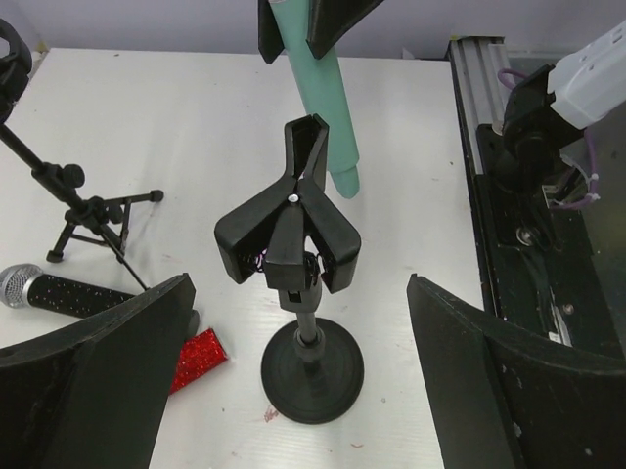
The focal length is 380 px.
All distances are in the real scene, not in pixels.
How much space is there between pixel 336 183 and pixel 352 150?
0.034 m

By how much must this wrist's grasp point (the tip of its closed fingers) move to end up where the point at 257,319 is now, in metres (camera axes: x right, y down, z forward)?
(-0.060, 0.074, 0.290)

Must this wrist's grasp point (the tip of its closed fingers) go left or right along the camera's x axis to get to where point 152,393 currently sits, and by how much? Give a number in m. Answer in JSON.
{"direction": "left", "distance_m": 0.043}

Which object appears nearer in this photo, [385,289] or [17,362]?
[17,362]

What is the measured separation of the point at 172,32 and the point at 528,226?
0.657 meters

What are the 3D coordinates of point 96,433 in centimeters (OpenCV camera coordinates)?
(-5.0, 4.5, 8.7)

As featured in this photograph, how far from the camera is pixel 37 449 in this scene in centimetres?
7.0

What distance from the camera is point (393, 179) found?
0.531 m

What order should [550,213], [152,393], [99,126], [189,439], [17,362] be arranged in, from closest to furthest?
[17,362]
[152,393]
[189,439]
[550,213]
[99,126]

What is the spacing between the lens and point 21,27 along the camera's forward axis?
0.659 meters

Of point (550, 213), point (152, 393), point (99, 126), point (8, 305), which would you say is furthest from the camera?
point (99, 126)

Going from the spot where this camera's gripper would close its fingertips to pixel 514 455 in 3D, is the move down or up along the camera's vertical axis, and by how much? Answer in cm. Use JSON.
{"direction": "down", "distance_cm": 2.3}

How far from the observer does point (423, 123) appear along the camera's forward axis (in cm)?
57.8

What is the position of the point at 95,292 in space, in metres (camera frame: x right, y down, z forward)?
(-0.244, 0.059, 0.420)

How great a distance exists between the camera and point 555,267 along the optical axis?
463 millimetres

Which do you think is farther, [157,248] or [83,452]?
[157,248]

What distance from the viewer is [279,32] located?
25.9 cm

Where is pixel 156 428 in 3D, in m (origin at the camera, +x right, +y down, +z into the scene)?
(-0.050, 0.059, 0.118)

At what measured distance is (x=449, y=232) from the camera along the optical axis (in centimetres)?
49.1

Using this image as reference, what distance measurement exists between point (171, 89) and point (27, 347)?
0.626 m

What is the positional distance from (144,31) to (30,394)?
2.517 ft

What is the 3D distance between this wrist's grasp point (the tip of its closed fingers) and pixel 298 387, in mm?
282

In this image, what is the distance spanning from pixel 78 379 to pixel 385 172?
0.495 metres

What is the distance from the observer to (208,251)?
0.481 m

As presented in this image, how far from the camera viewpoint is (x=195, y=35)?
0.675 m

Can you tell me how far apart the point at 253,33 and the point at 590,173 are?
0.577m
